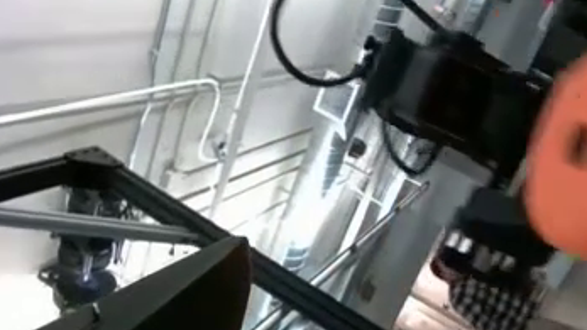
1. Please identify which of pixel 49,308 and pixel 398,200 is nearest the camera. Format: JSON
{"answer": "pixel 49,308"}
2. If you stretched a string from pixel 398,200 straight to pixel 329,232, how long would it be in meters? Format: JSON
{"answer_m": 0.75}
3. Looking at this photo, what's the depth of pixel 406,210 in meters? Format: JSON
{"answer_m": 5.08}
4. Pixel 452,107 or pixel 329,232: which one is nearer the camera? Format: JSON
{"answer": "pixel 452,107"}
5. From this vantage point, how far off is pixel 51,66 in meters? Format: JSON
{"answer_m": 2.43}
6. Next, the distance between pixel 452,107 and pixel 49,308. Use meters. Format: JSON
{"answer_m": 3.13}
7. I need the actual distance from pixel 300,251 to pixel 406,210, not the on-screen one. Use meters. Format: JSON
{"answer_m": 1.14}
